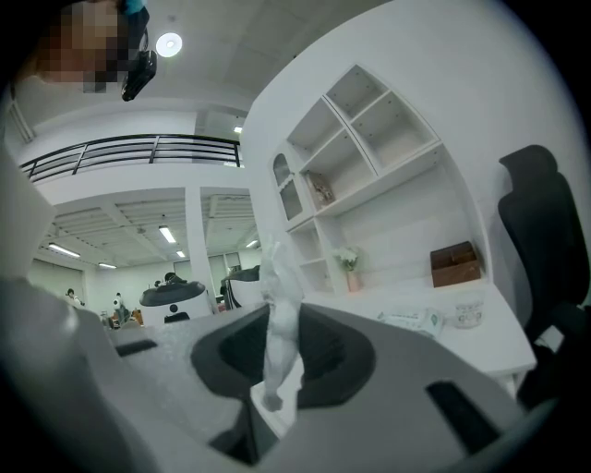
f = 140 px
- Distance from camera: which is greater, point [373, 238] or point [201, 128]? Answer in a sentence.
- I'd go with point [201, 128].
- Distance from camera: which is greater, point [185, 186] or point [237, 230]? Answer in a sentence.
- I'd go with point [237, 230].
- Distance from camera: which is greater, point [185, 234] or point [259, 164]? Answer in a sentence.
- I'd go with point [185, 234].
- How far back from the lens is point [319, 195]? In m, please. Tell me briefly.
- Estimated at 0.84 meters.
- how far between point [373, 238] and point [201, 128]
In m, please. Tell me briefly.
- 5.10 meters
